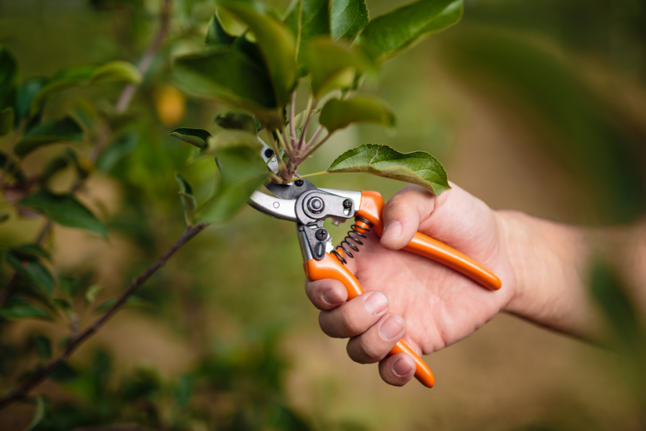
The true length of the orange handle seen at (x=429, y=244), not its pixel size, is 11.5 centimetres.
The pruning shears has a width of 6.5 centimetres.
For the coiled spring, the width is 1.3 centimetres.
